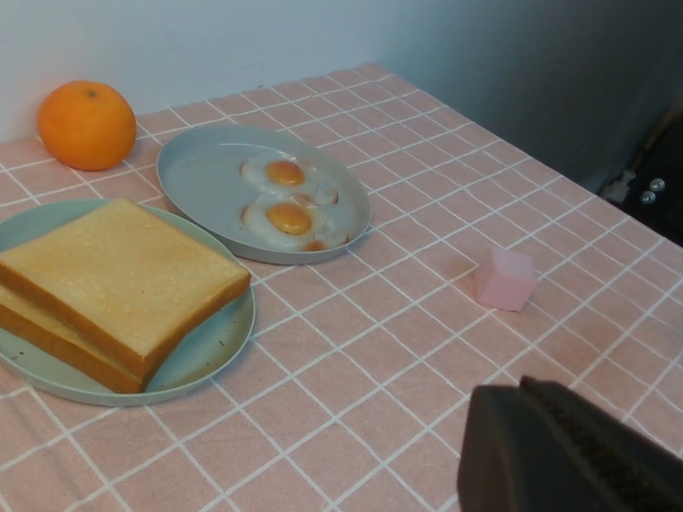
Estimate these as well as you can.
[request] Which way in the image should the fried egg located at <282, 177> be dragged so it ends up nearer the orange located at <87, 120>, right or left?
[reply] left
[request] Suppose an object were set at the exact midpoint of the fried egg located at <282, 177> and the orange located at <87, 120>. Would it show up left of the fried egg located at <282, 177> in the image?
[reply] yes
